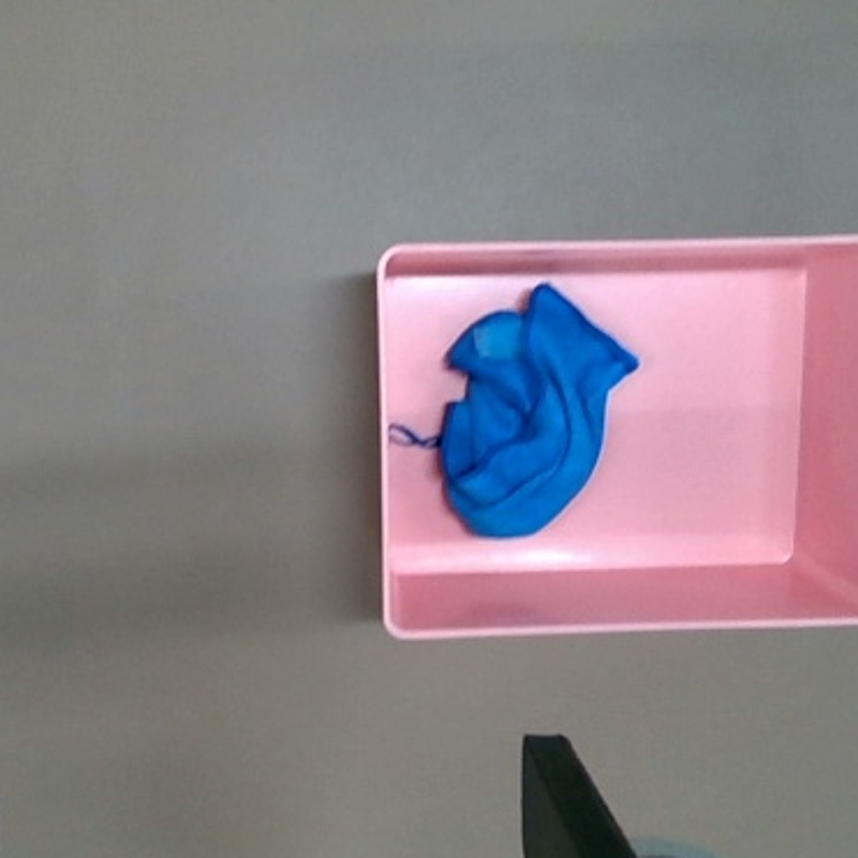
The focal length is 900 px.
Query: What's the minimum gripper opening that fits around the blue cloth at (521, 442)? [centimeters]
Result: Probably around 15.5 cm.
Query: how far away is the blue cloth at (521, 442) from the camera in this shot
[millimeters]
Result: Close to 614 mm.
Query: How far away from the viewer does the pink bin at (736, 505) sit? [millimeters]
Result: Its depth is about 650 mm.
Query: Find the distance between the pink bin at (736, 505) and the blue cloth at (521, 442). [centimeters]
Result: They're about 17.6 cm apart.
